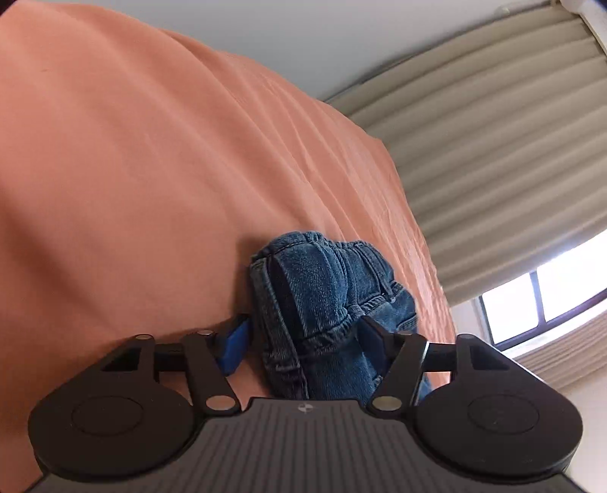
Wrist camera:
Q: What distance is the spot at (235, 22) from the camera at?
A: roughly 56.7 centimeters
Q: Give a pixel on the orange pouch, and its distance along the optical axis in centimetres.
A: I don't see the orange pouch anywhere in the frame.
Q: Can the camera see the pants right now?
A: yes
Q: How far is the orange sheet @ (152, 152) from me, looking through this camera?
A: roughly 9.2 centimeters
